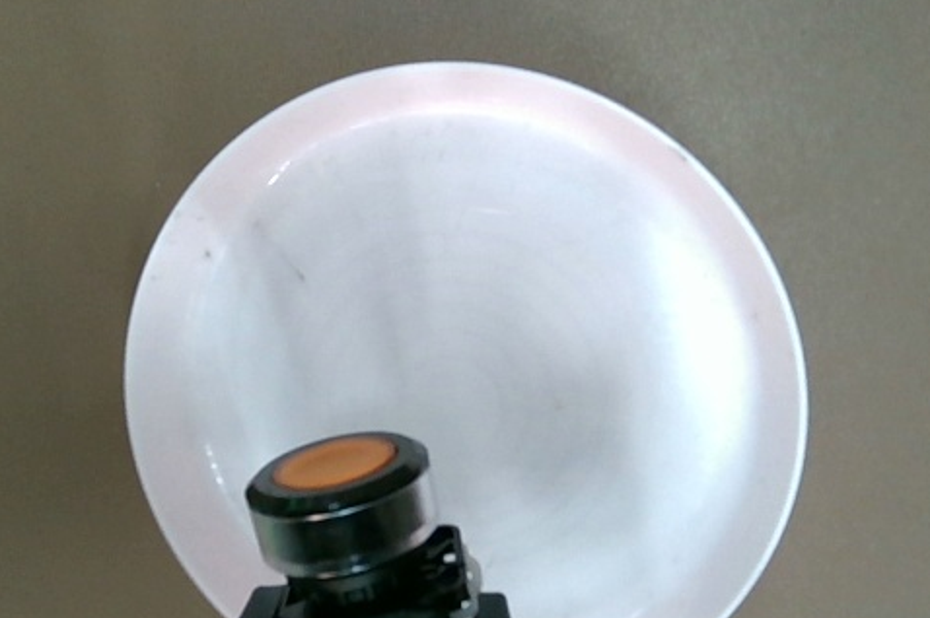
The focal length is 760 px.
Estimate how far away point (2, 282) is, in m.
0.240
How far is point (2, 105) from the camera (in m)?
0.226
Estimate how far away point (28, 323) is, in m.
0.241
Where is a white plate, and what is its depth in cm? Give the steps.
Location: (462, 257)
Endpoints: (136, 294), (804, 435)
Size in pixels = sqrt((804 - 136)^2 + (435 - 294)^2) = 683 px
Real size: about 18.4 cm
Distance from the camera = focal length * real size / size in pixels = 760 * 18.4 / 683 = 20.5 cm
